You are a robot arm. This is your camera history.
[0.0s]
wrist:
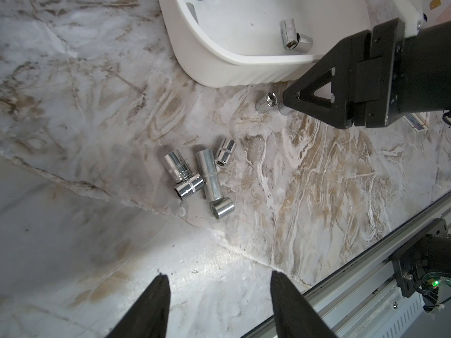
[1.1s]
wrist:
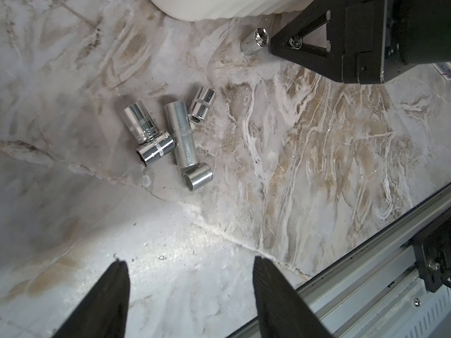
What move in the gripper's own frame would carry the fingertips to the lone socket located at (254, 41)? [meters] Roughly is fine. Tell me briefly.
0.06 m to the right, 0.06 m up and 0.16 m forward, gripper frame.

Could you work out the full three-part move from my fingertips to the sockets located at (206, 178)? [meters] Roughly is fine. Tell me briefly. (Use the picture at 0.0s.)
0.01 m to the left, 0.00 m up and 0.10 m forward in the gripper frame.

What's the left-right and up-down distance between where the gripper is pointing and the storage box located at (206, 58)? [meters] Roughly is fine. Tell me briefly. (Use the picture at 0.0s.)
0.01 m to the left and 0.10 m up, then it's aligned.

